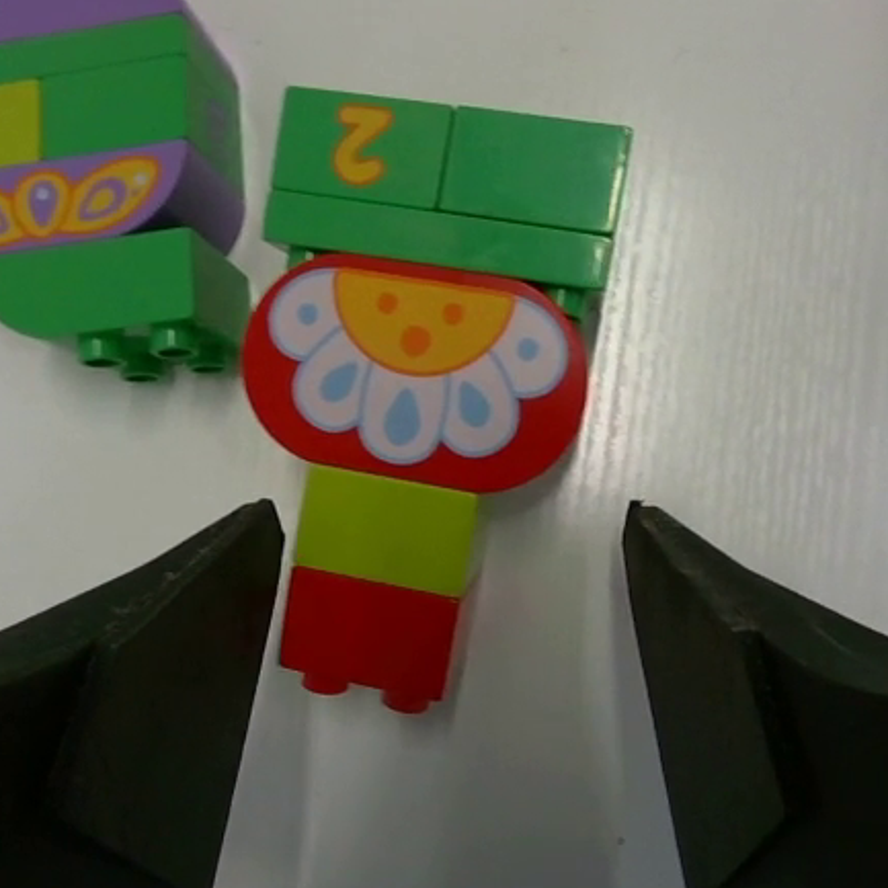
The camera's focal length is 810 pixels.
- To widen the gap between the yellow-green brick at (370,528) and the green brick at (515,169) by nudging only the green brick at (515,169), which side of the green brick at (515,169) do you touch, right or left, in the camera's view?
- left
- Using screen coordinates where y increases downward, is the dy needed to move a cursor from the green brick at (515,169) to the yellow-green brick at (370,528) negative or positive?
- positive
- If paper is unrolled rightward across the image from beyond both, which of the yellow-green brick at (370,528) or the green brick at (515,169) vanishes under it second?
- the green brick
